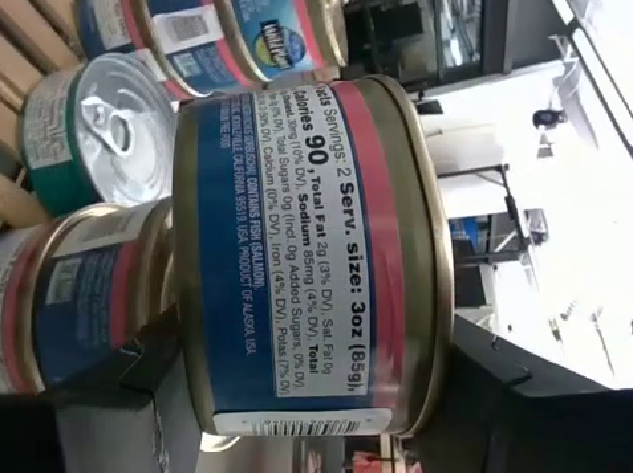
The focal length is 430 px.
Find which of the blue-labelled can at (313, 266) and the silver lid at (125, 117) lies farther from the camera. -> the silver lid
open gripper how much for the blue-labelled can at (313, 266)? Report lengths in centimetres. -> approx. 4.5 cm
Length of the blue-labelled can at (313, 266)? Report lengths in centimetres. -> approx. 6.8 cm
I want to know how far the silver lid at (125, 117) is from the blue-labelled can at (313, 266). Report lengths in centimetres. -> approx. 16.1 cm
